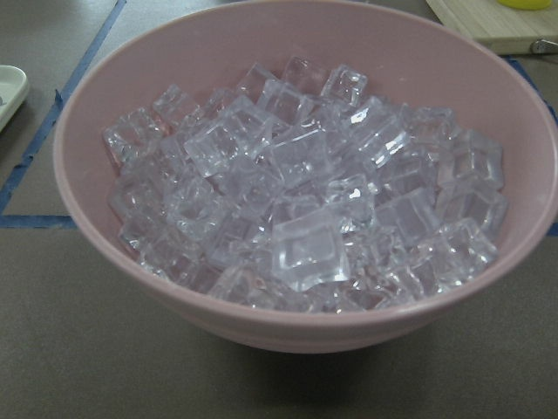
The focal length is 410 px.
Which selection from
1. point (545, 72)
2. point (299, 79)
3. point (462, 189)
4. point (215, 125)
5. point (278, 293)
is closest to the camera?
point (278, 293)

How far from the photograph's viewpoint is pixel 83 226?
12.7 cm

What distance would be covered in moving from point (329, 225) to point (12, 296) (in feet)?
0.589

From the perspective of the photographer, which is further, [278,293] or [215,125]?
[215,125]

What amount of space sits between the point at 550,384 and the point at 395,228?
0.111 m

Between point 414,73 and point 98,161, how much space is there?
0.175m

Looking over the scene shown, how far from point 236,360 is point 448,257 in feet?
0.360

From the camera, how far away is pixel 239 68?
0.247m

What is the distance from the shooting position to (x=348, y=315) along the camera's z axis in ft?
0.358

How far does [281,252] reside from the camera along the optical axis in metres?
0.155

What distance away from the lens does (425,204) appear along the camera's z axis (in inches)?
6.87

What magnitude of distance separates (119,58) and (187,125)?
45 millimetres

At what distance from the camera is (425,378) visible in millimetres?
191

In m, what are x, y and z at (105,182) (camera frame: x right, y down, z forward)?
(-0.076, -0.013, 0.177)

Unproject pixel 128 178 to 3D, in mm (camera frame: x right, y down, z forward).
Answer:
(-69, -15, 185)

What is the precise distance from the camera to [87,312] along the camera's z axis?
0.213 m

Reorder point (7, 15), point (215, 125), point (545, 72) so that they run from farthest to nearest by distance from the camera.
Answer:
point (7, 15) → point (545, 72) → point (215, 125)

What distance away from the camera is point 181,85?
0.230m

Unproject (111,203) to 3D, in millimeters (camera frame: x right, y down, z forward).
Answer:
(-72, -3, 173)

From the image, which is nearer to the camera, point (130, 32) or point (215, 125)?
point (215, 125)

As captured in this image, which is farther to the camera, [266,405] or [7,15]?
[7,15]

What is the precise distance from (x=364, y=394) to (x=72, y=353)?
142 millimetres

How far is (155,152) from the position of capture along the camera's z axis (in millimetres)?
199
